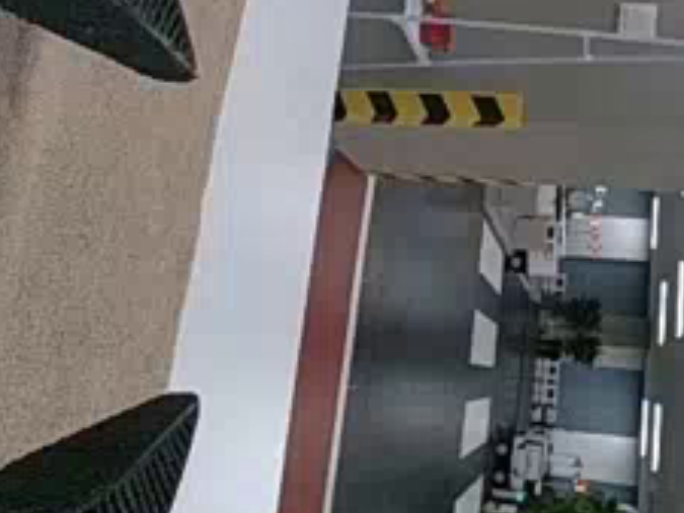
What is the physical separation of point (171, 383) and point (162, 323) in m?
0.05

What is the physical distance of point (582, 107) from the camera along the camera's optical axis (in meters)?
2.09

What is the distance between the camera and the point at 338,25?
24.10 inches

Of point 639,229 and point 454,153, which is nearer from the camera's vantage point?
point 454,153

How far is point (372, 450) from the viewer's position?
11.819 ft

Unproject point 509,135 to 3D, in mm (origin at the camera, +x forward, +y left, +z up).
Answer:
(2310, -603, 439)

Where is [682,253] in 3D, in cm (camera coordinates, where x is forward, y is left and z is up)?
(955.0, -527.3, 3.5)

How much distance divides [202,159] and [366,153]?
2413mm

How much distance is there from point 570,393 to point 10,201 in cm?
1141.1

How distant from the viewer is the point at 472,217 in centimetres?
594.9

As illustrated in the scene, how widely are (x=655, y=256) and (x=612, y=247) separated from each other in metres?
0.72

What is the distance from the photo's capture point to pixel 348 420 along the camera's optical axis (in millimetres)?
3175

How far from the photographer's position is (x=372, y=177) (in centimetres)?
326.6

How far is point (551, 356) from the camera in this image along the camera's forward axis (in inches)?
434.08

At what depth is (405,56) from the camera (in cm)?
231.3

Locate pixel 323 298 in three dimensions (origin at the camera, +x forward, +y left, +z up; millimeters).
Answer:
(2797, 64, -175)

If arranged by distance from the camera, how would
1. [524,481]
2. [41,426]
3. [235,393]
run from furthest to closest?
[524,481] → [235,393] → [41,426]

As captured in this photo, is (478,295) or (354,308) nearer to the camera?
(354,308)

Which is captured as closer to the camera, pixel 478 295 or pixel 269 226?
pixel 269 226

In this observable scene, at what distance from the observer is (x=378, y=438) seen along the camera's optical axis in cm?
366.8

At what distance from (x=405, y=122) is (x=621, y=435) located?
31.942 feet

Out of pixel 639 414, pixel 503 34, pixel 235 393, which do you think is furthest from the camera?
pixel 639 414

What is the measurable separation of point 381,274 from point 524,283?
6.74 metres
